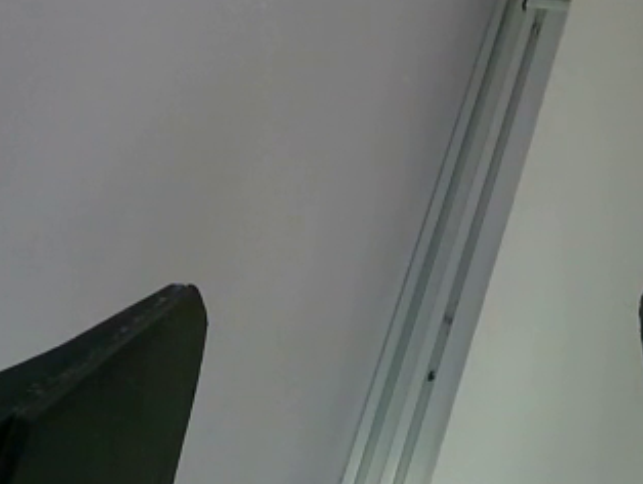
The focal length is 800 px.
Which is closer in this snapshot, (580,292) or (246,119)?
(246,119)

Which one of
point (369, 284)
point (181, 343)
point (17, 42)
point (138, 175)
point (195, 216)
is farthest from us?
point (369, 284)

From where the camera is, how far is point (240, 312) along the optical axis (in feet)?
1.515

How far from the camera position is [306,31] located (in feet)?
1.502

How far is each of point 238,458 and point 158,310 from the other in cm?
38.2

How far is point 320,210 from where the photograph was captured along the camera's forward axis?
1.694 feet

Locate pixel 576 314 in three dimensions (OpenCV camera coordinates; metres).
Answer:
(0.180, 0.051, 0.551)

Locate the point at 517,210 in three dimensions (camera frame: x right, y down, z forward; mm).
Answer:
(148, -24, 594)

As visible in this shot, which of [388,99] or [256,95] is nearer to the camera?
[256,95]

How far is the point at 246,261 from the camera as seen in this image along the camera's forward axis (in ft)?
1.499

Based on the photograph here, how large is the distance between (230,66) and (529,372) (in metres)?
0.299

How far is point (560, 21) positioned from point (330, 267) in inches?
11.79

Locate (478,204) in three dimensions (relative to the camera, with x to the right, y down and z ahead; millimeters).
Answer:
(125, -30, 626)

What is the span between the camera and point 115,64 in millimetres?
340

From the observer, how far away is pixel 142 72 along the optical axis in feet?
1.162

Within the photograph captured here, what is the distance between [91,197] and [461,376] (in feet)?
1.062

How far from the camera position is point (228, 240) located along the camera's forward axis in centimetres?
43.7

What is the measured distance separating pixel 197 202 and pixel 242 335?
98 millimetres

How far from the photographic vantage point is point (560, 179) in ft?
1.930

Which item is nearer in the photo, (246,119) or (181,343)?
(181,343)

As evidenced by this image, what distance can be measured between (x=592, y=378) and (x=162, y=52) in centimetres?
35.4

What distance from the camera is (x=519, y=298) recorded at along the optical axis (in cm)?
57.2

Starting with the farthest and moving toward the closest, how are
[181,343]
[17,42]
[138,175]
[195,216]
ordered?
[195,216] > [138,175] > [17,42] > [181,343]
